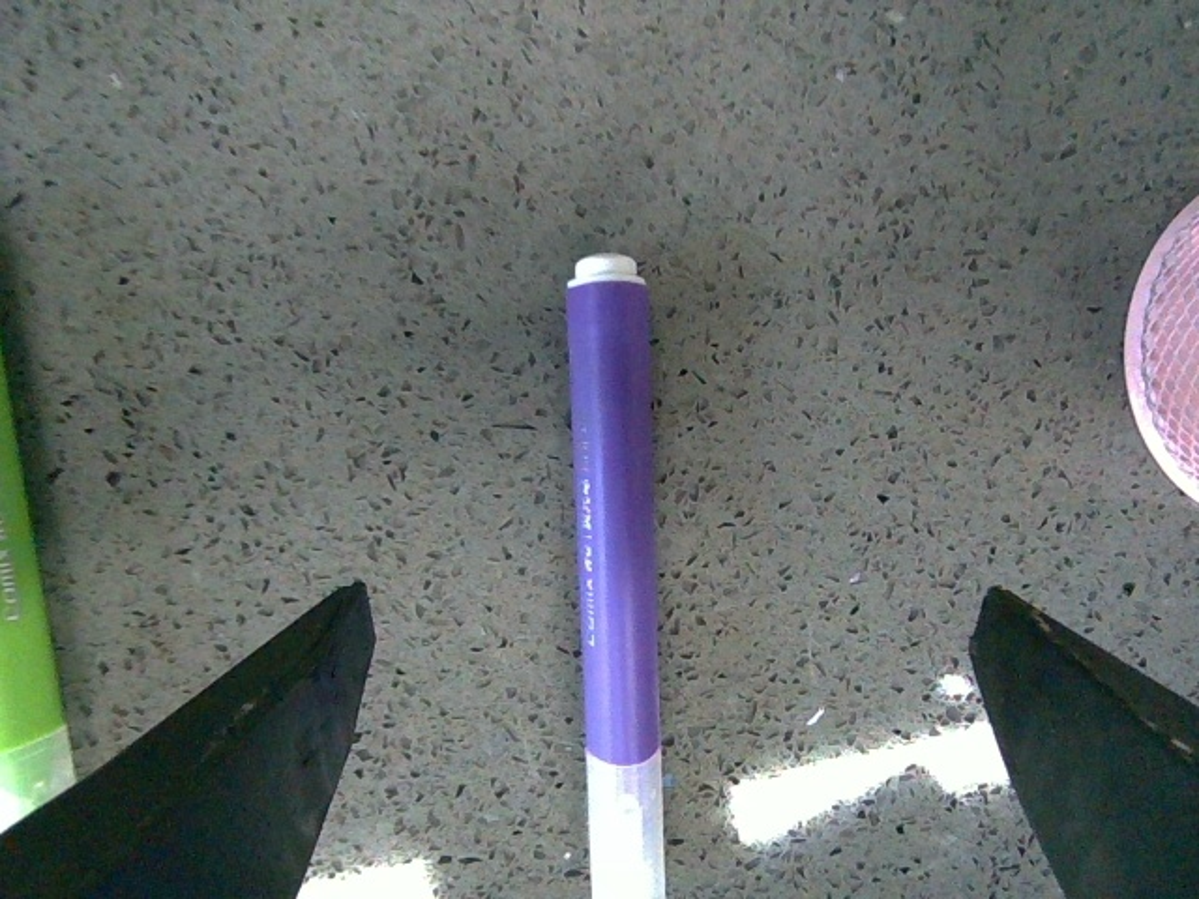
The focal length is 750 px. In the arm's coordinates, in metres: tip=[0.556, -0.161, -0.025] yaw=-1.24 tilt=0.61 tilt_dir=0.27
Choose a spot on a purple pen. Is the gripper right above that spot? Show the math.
Purple pen: pixel (617, 544)
Where the gripper would land: (629, 587)
Gap right in the picture: about -0.002 m
Gap up in the picture: about 0.008 m
Picture right, in the arm's axes = (cos(yaw), sin(yaw)) = (cos(-1.24), sin(-1.24)) = (0.325, -0.946)
Picture up, in the arm's axes = (-sin(yaw), cos(yaw)) = (0.946, 0.325)
Move = gap right * picture right + gap up * picture up = -0.002 * (0.325, -0.946) + 0.008 * (0.946, 0.325) = (0.007, 0.004) m
New position = tip + move = (0.556, -0.161) + (0.007, 0.004) = (0.563, -0.157) m
Length of the move = sqrt(0.007^2 + 0.004^2) = 0.008 m
Lined up (within 0.02 m)? 0.008 < 0.02, so yes
